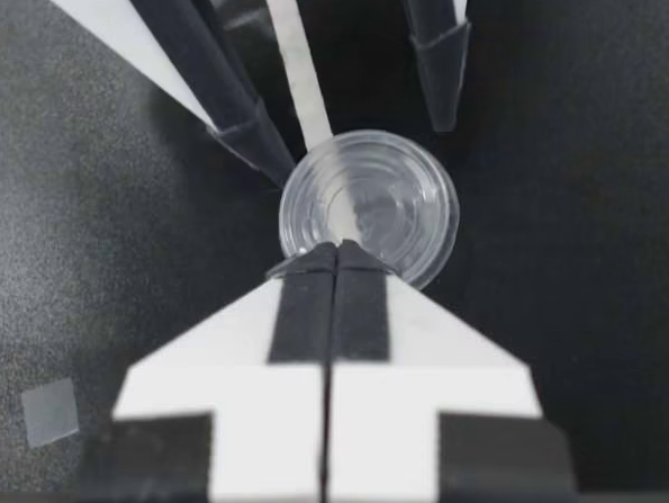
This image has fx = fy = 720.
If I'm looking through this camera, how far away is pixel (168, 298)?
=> Around 22.7 cm.
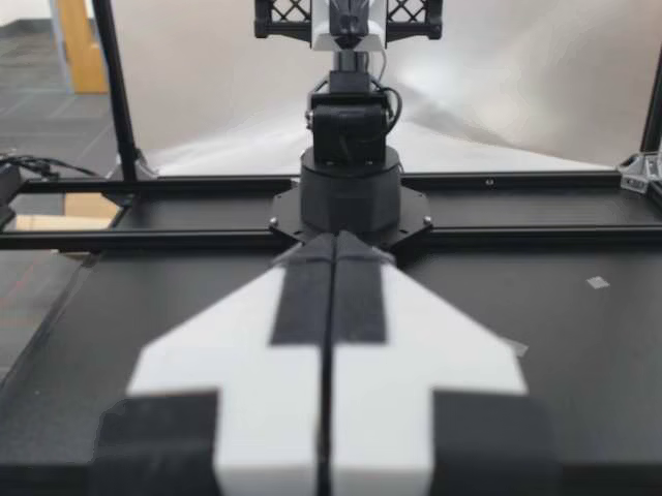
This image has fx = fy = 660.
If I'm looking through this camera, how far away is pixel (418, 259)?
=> Around 78.1 cm.
